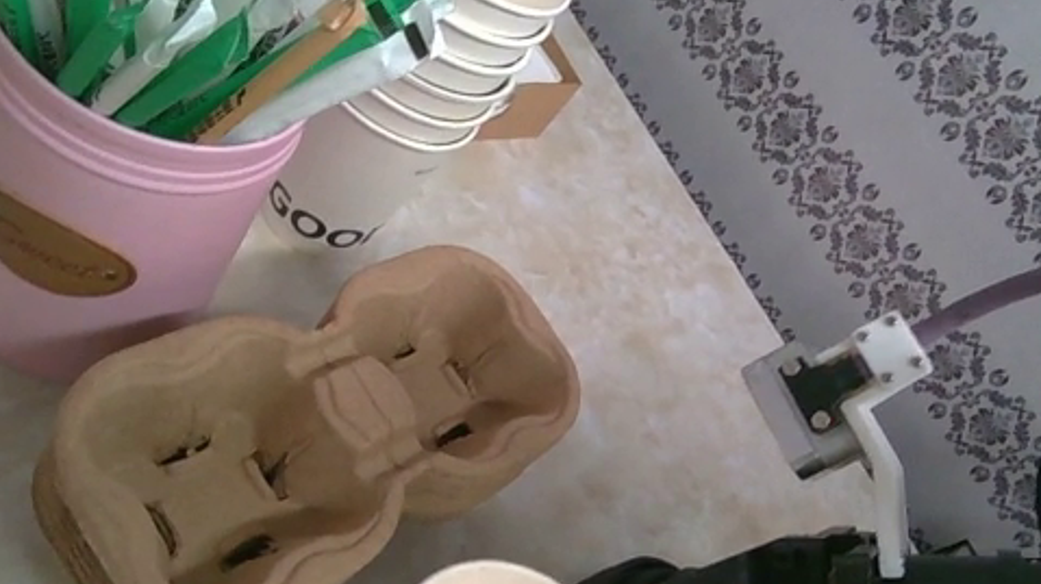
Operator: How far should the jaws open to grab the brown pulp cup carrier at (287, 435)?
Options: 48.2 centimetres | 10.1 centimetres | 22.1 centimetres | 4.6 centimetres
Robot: 10.1 centimetres
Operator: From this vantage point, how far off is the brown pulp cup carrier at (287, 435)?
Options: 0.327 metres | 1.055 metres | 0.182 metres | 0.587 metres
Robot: 0.327 metres
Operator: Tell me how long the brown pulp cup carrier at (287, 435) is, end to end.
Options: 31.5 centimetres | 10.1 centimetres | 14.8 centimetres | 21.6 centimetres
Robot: 21.6 centimetres
